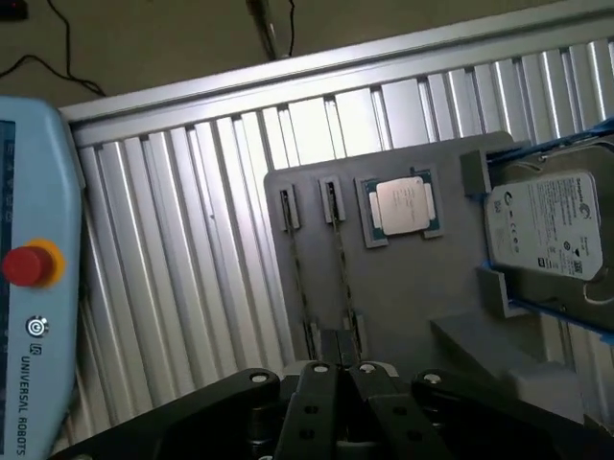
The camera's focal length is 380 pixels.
The photo places the hard drive located at x=546, y=225 at a depth of 22.7 cm.
The photo places the red button located at x=28, y=264 at a depth of 26.6 cm.
The photo places the square silver processor located at x=403, y=206 at a depth of 29.6 cm.
The photo places the ribbed metal table located at x=192, y=249 at a depth of 32.1 cm.
The photo places the grey holder tray located at x=403, y=287 at a depth of 31.1 cm.
The photo places the surface at x=350, y=172 at a depth of 30.9 cm.
The camera is separated from the surface at x=146, y=55 by 116.6 cm.
